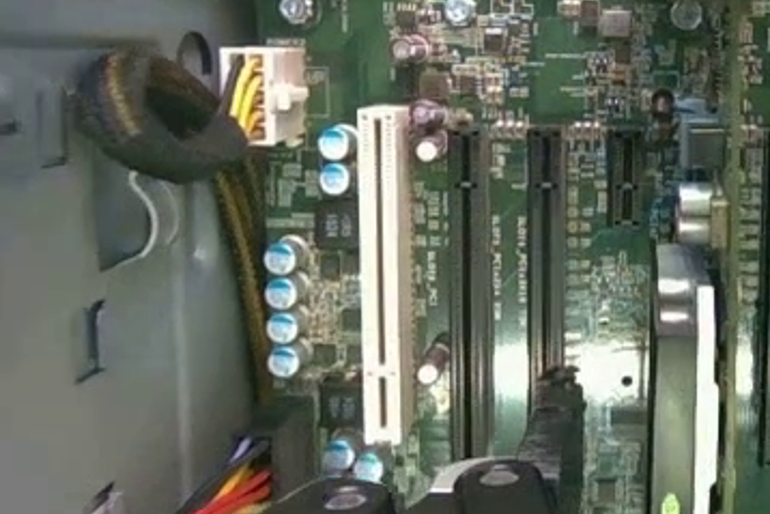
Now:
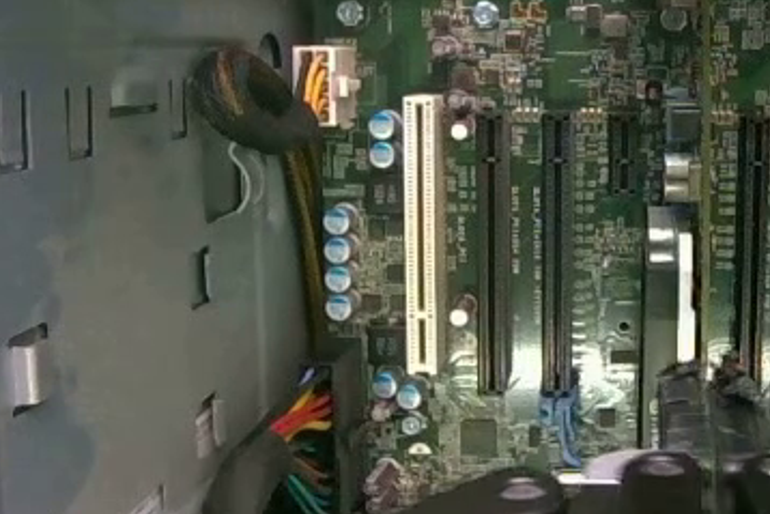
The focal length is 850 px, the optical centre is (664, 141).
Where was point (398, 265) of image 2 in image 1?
[356, 310]
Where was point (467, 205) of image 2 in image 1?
[439, 238]
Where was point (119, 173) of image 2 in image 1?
out of view
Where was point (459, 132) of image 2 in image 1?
[427, 151]
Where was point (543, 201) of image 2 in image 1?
[529, 232]
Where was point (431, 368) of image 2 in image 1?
[394, 435]
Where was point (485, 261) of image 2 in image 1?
[459, 305]
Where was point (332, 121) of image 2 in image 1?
[270, 139]
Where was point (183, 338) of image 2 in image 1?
[63, 421]
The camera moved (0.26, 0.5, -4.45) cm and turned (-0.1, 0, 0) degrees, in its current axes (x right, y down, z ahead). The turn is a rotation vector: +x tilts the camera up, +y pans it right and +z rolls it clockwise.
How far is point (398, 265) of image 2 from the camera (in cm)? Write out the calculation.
Same point in image 1: (356, 310)
Lens distortion: small
Without the rotation = (356, 310) rotated by (0.1, 0, 0) degrees = (356, 308)
Shift in y = 308 - 265 = 43 px
Pixels from centre = 308 - 141 = 167 px
Depth = (focal length * move down - pixels from centre * move ahead) / shift = (850 * 0.5 - 167 * (-4.45)) / 43 = (425 - (-743.15)) / 43 = 1168.15 / 43 = 27.2 cm
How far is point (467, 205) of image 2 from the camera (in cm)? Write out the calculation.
Same point in image 1: (439, 238)
Lens distortion: small
Without the rotation = (439, 238) rotated by (0.1, 0, 0) degrees = (439, 236)
Shift in y = 236 - 205 = 31 px
Pixels from centre = 236 - 141 = 95 px
Depth = (focal length * move down - pixels from centre * move ahead) / shift = (850 * 0.5 - 95 * (-4.45)) / 31 = (425 - (-422.75)) / 31 = 847.75 / 31 = 27.3 cm
